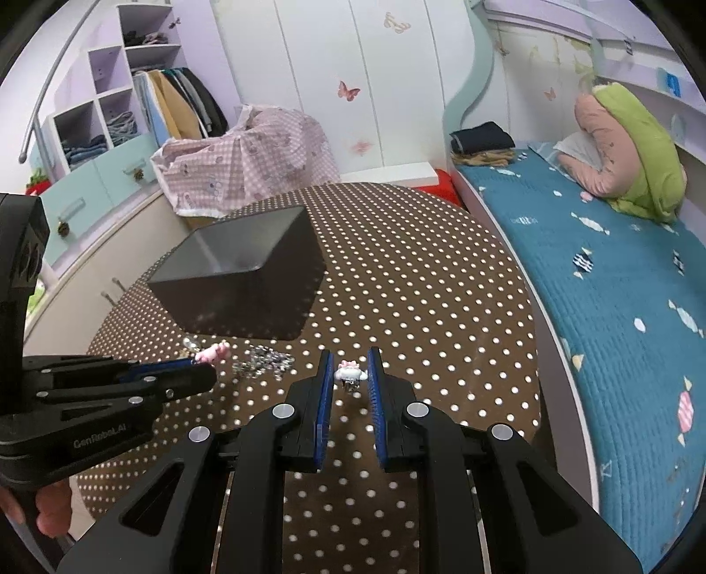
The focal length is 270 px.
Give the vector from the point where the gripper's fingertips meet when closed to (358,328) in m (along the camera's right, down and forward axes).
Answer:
(0.006, -0.011, 0.071)

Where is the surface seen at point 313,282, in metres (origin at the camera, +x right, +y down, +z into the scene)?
(-0.030, -0.010, 0.236)

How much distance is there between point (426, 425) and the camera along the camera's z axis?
6.9 cm

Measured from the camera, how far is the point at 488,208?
2.915ft

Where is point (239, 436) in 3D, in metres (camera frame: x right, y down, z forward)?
(-0.034, 0.044, 0.071)

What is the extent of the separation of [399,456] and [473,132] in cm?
150.8

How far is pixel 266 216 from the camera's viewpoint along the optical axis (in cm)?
23.2

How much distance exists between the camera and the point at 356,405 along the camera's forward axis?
154 mm

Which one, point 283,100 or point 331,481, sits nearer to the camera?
point 331,481

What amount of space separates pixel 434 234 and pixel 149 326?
35.1cm

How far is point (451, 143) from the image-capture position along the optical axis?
3.952ft

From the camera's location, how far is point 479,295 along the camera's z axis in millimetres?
193

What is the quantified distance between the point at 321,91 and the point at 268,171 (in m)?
0.76

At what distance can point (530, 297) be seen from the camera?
22.17 inches

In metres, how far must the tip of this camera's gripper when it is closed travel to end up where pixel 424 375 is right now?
0.06

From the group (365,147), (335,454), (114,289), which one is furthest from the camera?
(365,147)

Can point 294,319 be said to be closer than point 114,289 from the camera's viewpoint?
Yes

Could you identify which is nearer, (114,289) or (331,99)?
(114,289)

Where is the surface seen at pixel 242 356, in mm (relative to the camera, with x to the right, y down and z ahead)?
(-86, 50, 205)

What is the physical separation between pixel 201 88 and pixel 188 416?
5.488 ft

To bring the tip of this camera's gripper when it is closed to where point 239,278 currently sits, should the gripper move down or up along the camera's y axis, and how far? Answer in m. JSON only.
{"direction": "up", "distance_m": 0.046}

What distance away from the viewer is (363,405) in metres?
0.15

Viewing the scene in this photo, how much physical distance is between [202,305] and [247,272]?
7.1 centimetres

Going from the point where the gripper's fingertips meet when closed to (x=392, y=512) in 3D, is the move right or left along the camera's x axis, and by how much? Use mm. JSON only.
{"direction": "right", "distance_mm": 20}

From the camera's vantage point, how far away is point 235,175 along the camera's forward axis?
2.759ft

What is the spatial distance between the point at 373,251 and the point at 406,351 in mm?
124

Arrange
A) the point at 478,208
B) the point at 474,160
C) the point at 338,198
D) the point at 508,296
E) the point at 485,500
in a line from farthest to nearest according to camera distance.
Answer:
1. the point at 474,160
2. the point at 478,208
3. the point at 338,198
4. the point at 508,296
5. the point at 485,500
